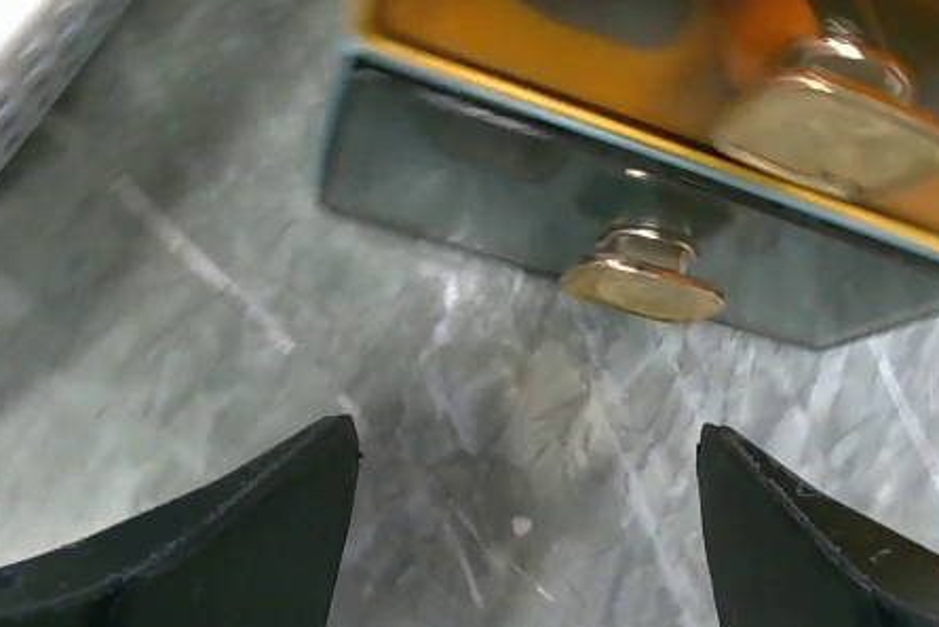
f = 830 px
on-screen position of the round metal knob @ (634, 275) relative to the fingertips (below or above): above
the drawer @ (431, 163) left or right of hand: left
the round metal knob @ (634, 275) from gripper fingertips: 2.4 inches
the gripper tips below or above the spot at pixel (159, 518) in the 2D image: above
